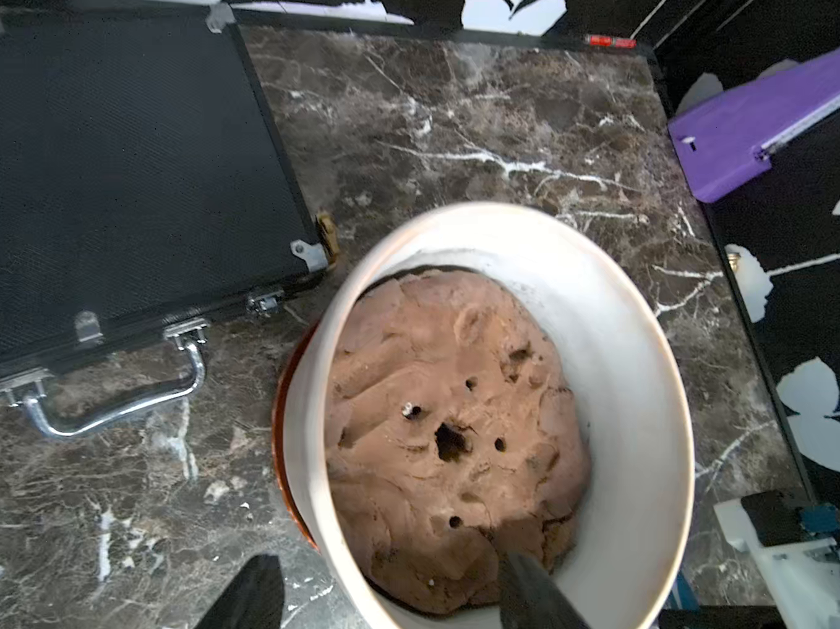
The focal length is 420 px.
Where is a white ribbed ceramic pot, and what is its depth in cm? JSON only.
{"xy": [574, 290], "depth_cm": 24.4}
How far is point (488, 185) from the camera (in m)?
0.43
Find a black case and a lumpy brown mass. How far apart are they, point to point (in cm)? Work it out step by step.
Black case: pixel (47, 173), depth ~ 24.8 cm
Lumpy brown mass: pixel (455, 449), depth ~ 23.9 cm
Difference across the image ~ 28.6 cm
Depth difference = 24.8 - 23.9 = 0.9 cm
Straight-line distance = sqrt(difference across the image**2 + depth difference**2) = sqrt(28.6**2 + 0.9**2) = 28.6 cm
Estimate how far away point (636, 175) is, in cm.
50.6
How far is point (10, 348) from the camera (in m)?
0.22
